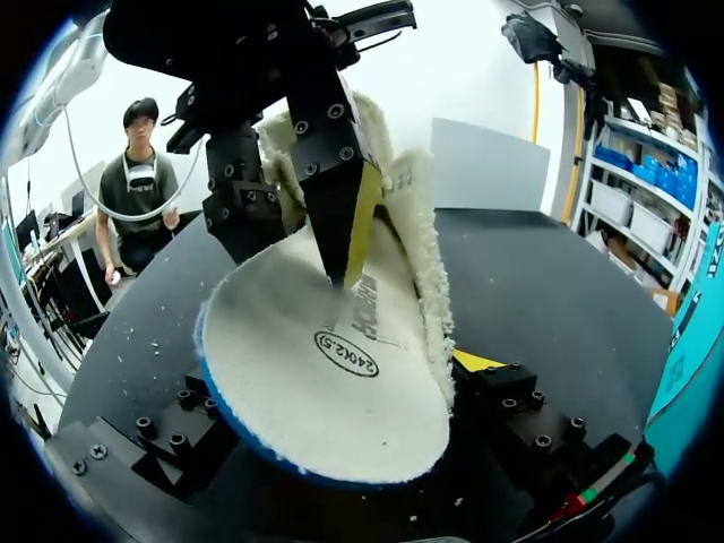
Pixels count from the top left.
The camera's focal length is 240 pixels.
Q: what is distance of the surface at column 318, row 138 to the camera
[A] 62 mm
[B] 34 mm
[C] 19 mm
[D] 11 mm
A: [A] 62 mm
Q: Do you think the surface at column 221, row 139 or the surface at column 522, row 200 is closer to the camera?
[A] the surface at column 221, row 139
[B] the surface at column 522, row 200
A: [A] the surface at column 221, row 139
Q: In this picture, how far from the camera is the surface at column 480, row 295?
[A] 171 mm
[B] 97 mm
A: [A] 171 mm
